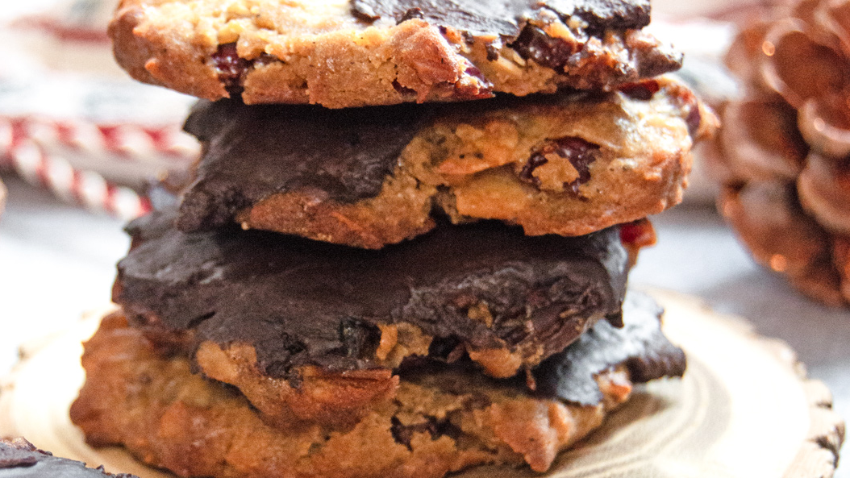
Work out how far the florentine cookie @ x=381, y=434 is from the camera's viewpoint. (in cm) Format: JSON
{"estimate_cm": 28.6}
Depth-wise, pixel x=148, y=451 or pixel x=797, y=313: which comes first? Format: JSON
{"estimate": "pixel x=148, y=451"}
distance camera pixel x=279, y=51
(in cm) Format: JSON
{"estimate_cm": 27.4}
the depth at the stack of cookies in cm? Format: JSON
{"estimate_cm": 28.0}
How much distance separates the camera from pixel x=773, y=391 in cm? Format: JSON
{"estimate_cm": 31.1}
